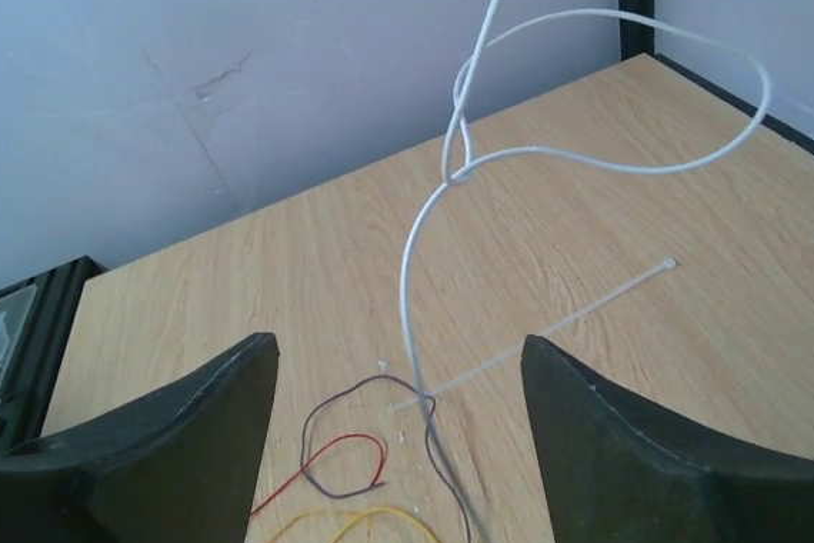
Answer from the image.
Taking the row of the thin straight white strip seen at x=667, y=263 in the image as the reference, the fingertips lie below it.
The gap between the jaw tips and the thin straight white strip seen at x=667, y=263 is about 33.7 cm.
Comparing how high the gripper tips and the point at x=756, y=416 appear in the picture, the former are higher.
